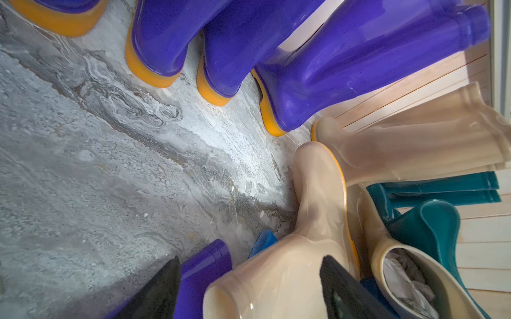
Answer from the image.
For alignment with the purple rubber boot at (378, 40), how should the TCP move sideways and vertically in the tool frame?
Right by 6.3 inches, then up by 4.6 inches.
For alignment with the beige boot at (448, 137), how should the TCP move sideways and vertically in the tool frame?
Right by 10.8 inches, then up by 0.2 inches.
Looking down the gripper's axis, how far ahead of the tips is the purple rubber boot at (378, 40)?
7.9 inches.
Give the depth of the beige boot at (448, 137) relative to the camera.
9.8 inches.
